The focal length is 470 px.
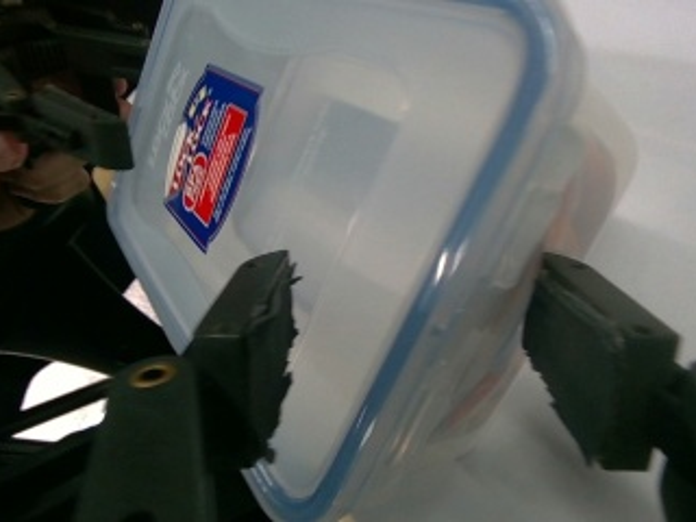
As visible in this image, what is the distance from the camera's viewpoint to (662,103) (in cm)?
15.5

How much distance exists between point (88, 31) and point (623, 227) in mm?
262

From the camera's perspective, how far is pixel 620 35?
0.572 feet

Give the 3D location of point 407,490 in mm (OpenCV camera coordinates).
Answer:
(20, 77, 157)

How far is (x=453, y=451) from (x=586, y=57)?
15.6cm

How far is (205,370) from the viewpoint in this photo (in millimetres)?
67

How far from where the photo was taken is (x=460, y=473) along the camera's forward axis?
149 millimetres

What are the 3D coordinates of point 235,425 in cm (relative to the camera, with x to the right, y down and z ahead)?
(-1.6, 2.4, 6.9)

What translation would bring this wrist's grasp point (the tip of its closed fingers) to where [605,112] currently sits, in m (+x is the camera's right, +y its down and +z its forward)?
(0.078, -0.059, 0.051)

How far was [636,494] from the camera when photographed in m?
0.12

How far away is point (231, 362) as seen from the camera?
2.64 inches

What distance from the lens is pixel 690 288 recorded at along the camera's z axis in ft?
0.43

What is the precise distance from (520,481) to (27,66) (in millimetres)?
283

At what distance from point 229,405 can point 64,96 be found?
7.02 inches

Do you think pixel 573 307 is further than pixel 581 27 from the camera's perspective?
No

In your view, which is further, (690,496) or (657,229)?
(657,229)

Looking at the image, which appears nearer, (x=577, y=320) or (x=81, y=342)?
(x=577, y=320)

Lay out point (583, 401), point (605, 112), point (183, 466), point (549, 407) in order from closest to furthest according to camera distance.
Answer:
1. point (183, 466)
2. point (583, 401)
3. point (549, 407)
4. point (605, 112)

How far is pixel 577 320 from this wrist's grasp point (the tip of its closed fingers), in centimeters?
4.5

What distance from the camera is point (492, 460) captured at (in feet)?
0.48

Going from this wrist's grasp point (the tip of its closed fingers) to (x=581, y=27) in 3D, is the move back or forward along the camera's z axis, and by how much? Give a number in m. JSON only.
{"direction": "forward", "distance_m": 0.074}

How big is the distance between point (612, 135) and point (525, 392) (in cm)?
9.2

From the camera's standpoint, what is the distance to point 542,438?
139 mm

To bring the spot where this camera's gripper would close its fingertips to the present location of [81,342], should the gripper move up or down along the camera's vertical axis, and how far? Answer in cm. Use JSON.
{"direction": "down", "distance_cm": 7.2}

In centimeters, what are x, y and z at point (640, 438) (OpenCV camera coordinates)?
(4.3, 2.6, 6.7)

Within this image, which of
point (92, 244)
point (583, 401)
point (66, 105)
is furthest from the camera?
point (92, 244)
